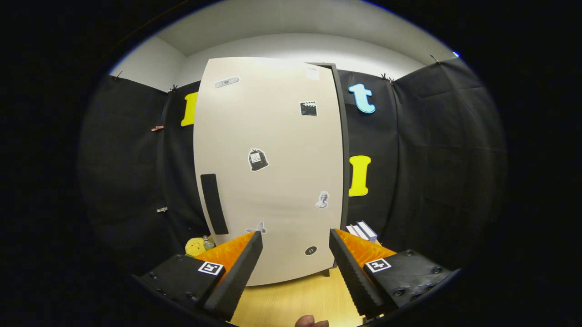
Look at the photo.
### Camera distance of the point at (378, 84)? Answer in cm.
~78.3 cm

### How far does the point at (354, 208) lie from the point of view of this shot? Answer in cm.
~89.8 cm

### Does the point at (374, 260) sit beyond the 15 cm mark from the camera?
No

### Quick one: depth of the point at (354, 71)? Answer in cm.
~76.7 cm

### Is the camera closer to the point at (224, 265) than to the point at (194, 86)?
Yes

### what's the real distance the point at (354, 71) to the point at (368, 151)
Answer in cm.
~67.6 cm

### How far back from the lens is the point at (368, 151)? Answer in cm.
~84.9 cm

